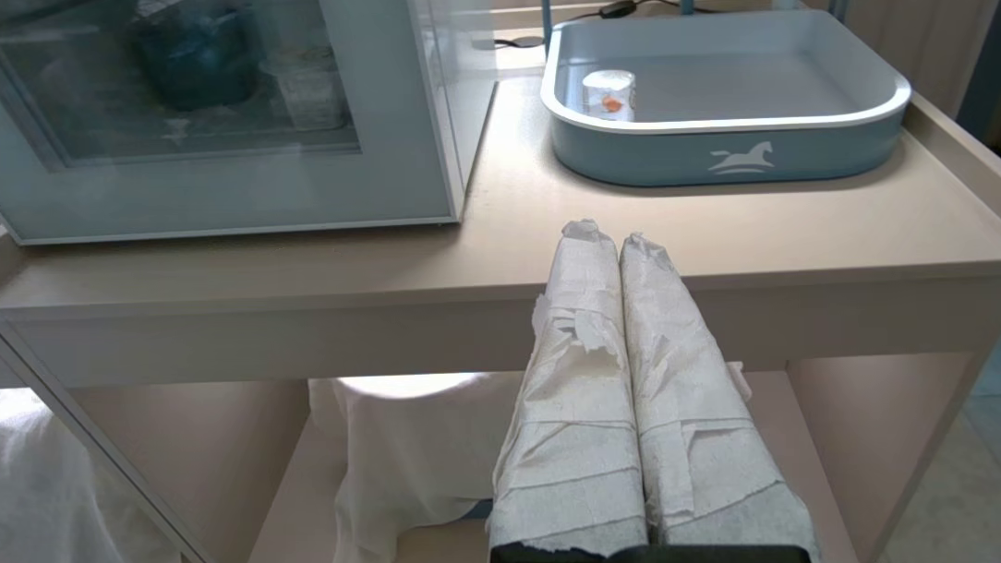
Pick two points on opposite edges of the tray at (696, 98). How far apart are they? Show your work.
Physical size ≈ 32.9 cm
Endpoints: (546, 106), (910, 89)
Size in the image = √((910 - 546)² + (106 - 89)²) = 364 px
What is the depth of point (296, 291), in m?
0.462
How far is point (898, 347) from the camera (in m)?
0.508
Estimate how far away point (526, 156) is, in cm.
60.9
